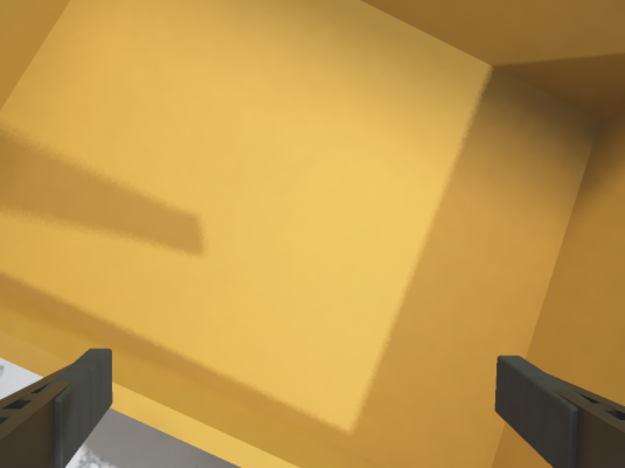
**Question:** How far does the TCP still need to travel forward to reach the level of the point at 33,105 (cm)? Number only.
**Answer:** 11.1

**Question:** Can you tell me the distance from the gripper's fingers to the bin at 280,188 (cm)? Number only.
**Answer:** 13.0

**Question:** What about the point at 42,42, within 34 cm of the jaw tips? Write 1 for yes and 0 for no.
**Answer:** 1

